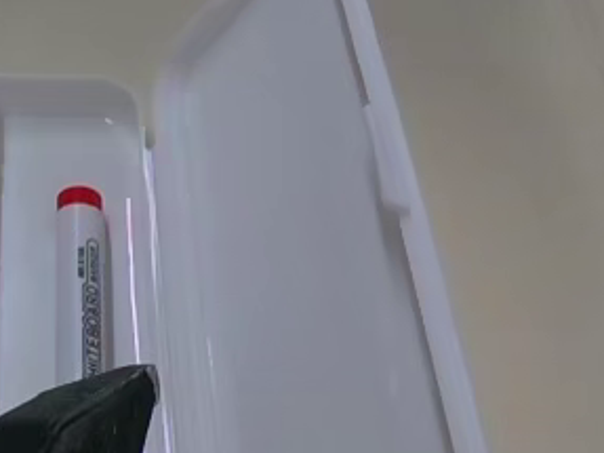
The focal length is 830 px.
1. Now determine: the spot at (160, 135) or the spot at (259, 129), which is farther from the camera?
the spot at (160, 135)
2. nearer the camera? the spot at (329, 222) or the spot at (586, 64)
the spot at (329, 222)
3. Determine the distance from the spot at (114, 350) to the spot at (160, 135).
about 7.7 centimeters
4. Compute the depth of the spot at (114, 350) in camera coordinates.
about 24.2 centimeters
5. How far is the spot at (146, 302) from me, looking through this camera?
about 25.2 centimeters
